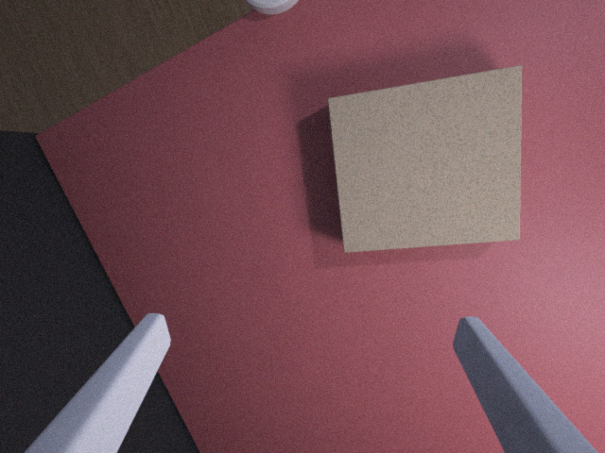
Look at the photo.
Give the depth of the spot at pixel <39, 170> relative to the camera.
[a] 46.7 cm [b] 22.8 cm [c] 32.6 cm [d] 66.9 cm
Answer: a
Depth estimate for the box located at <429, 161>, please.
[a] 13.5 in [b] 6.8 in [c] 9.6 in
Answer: a
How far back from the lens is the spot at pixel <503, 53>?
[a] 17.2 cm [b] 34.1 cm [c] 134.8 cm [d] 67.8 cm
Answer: b
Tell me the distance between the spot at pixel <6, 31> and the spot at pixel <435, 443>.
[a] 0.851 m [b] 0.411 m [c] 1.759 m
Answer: c
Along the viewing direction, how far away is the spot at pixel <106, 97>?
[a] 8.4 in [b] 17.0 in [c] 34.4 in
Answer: b
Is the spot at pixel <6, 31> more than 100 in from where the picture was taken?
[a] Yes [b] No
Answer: b
